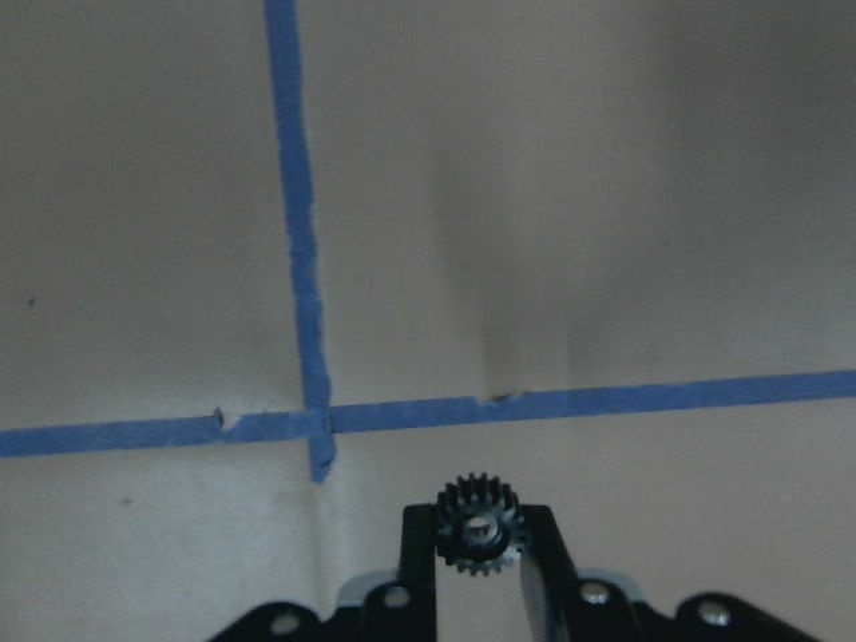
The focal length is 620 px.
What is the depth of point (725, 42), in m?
0.20
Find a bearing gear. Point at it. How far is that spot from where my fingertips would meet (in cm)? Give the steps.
Where the fingertips would meet: at (476, 545), depth ≈ 16.0 cm
Bearing gear: at (483, 538), depth ≈ 15.0 cm
Ahead = object depth - fingertip depth = 15.0 - 16.0 = -1.0 cm
Right of the fingertips ≈ 0.1 cm
Down from the fingertips ≈ -0.5 cm
Total distance = √(ahead² + right² + down²) = √((-1.0)² + 0.1² + (-0.5)²) = 1.1 cm
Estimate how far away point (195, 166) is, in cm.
20.5
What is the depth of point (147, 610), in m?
0.23
